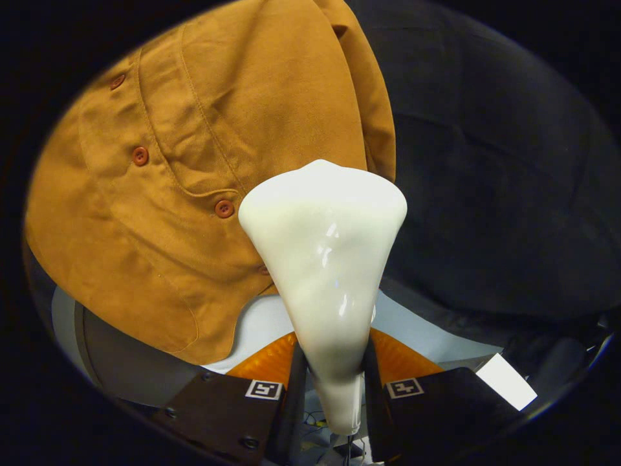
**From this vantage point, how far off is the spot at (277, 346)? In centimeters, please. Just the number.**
11.1

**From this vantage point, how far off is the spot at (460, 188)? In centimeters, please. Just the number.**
37.0

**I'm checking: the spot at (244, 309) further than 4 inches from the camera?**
yes

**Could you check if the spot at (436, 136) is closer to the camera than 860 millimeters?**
yes

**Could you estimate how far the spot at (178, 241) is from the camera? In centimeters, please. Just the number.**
12.7

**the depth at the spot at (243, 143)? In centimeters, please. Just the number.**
11.7

